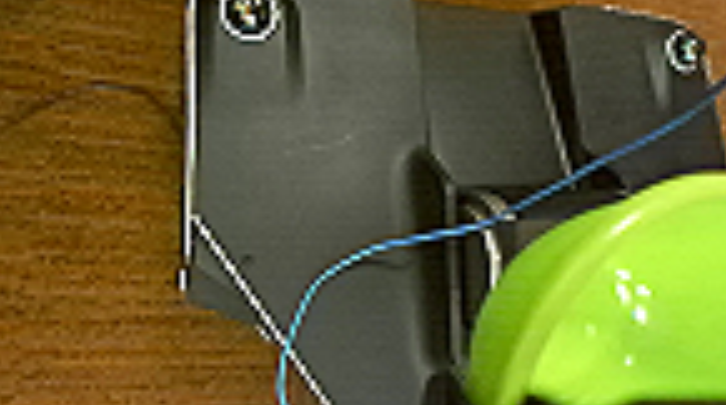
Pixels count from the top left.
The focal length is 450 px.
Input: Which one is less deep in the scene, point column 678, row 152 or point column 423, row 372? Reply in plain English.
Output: Point column 423, row 372 is in front.
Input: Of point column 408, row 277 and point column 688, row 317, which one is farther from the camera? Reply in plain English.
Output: Point column 408, row 277 is further.
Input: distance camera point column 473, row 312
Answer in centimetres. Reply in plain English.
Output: The depth is 37.5 centimeters.
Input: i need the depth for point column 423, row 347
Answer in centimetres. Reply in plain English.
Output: It's roughly 40.3 centimeters from the lens.
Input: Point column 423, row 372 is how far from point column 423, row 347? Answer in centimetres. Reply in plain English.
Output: Estimated: 2.2 centimeters.
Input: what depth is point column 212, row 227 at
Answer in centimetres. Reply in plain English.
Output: 39.5 centimeters, roughly.
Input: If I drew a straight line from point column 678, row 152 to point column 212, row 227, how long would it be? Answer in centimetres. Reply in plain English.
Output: That's roughly 54.5 centimeters.
